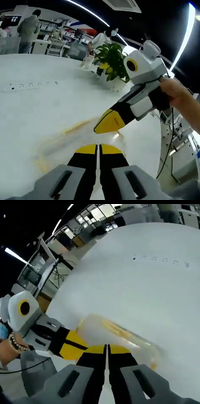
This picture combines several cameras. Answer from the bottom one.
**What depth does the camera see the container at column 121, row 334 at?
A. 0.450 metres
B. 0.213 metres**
B

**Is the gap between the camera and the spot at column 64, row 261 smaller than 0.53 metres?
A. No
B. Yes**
A

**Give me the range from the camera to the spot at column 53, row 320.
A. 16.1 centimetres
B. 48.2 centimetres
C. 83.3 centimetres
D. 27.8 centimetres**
A

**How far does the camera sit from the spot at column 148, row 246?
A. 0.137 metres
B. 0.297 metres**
B

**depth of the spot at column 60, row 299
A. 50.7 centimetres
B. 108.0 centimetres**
A

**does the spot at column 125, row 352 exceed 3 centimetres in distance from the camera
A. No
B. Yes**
B

